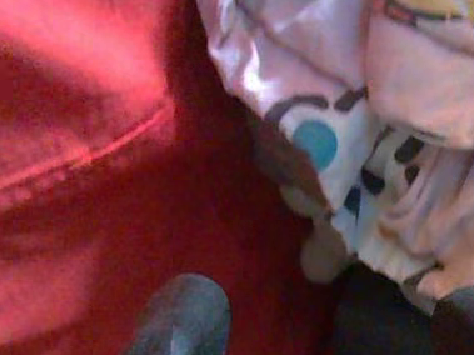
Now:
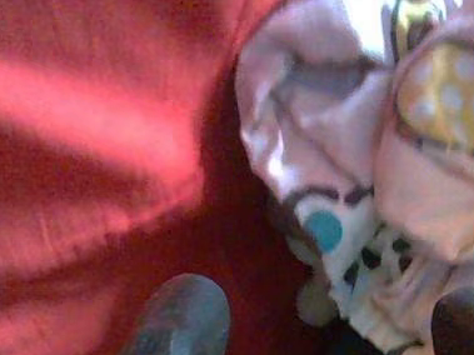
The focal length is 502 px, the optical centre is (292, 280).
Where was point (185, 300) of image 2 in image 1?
on the gripper
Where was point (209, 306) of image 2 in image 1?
on the gripper
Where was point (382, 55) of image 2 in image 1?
out of view
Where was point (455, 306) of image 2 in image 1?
on the gripper
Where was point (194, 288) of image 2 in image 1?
on the gripper
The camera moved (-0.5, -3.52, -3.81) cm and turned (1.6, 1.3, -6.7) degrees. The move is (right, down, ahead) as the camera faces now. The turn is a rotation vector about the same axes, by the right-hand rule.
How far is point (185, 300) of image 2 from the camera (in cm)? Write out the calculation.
In image 1: it moves with the camera, so can't triangulate
Depth ~ 8.7 cm
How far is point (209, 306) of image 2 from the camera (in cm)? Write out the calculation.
In image 1: it moves with the camera, so can't triangulate
Depth ~ 8.9 cm
